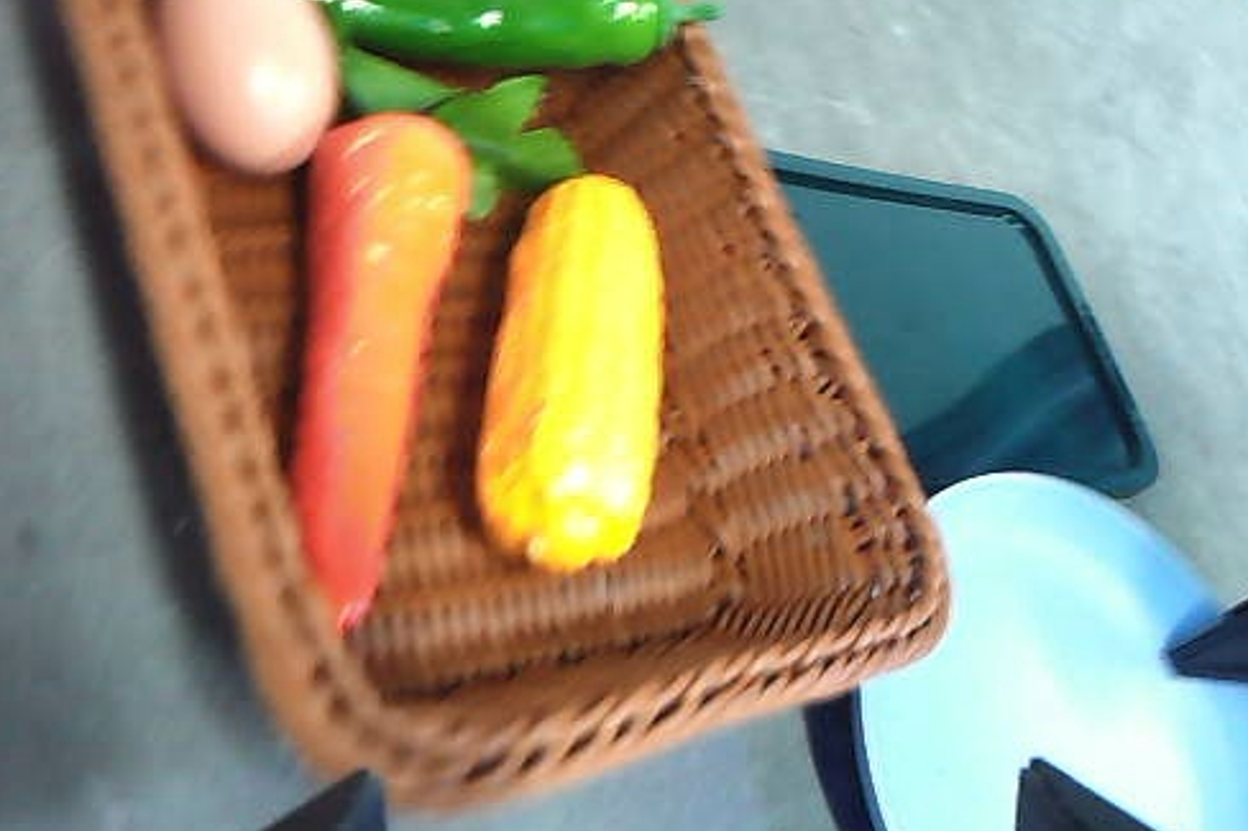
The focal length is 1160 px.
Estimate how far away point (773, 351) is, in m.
0.362
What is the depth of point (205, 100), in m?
0.301
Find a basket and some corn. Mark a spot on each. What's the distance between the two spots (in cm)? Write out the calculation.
Basket: pixel (177, 315), depth ≈ 23.8 cm
Corn: pixel (571, 369), depth ≈ 30.1 cm
Offset in the image plane ≈ 7.3 cm
Depth offset = 30.1 − 23.8 = 6.3 cm
Straight-line distance = √(offset in the image plane² + depth offset²) = √(7.3² + 6.3²) = 9.6 cm
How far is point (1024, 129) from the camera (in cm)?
65.6
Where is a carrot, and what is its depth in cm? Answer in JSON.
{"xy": [366, 326], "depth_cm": 29.0}
